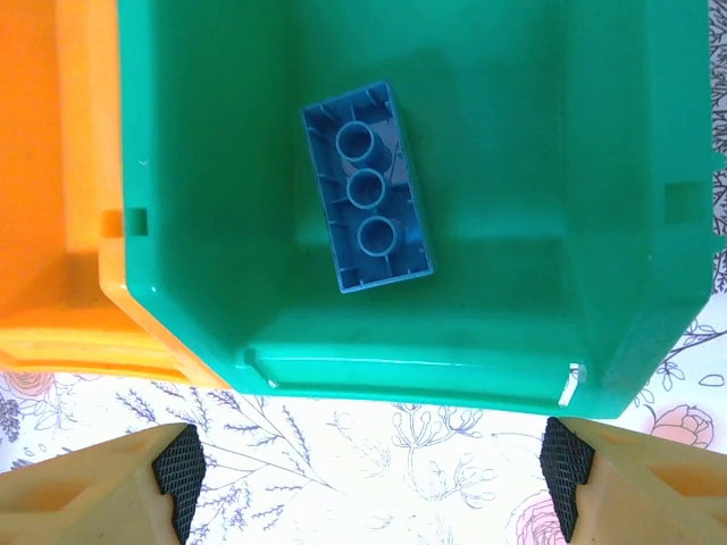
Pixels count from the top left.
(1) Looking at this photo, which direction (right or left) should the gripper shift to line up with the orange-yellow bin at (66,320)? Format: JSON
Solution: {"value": "left"}
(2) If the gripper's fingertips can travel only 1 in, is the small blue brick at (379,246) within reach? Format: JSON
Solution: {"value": false}
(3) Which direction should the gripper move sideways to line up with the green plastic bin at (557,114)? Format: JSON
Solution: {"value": "right"}
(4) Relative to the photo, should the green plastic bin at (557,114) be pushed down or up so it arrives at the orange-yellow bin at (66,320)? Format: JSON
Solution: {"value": "down"}
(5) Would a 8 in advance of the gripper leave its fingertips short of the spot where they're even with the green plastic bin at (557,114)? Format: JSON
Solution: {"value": false}
